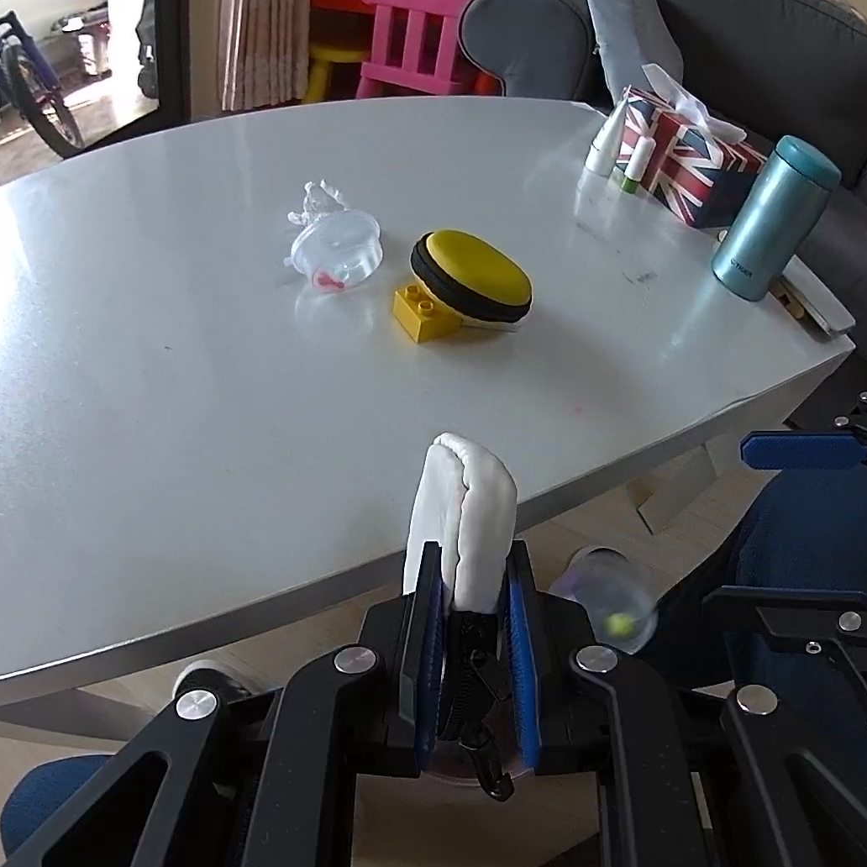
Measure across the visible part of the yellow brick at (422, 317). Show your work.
Real span ≈ 4.3 cm
Edges: (394, 293), (446, 337)
Span in the image = √((446 − 394)² + (337 − 293)²) = 68 px
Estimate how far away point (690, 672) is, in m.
0.408
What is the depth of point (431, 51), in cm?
100.7
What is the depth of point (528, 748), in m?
0.067
